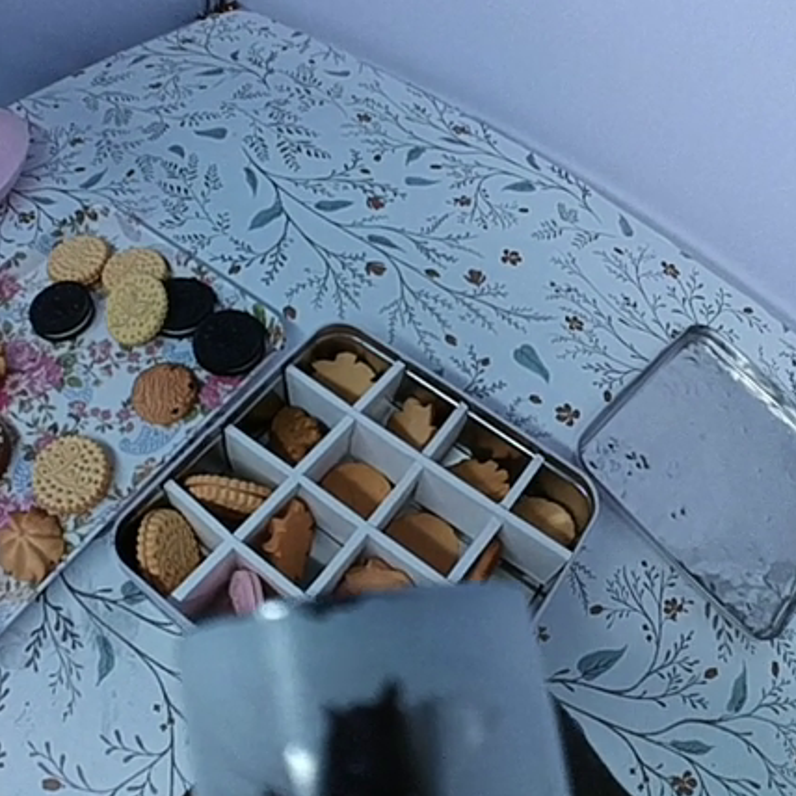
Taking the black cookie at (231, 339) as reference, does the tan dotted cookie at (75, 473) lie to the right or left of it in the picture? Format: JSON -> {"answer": "left"}
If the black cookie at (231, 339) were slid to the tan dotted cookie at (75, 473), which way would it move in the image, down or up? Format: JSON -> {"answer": "down"}
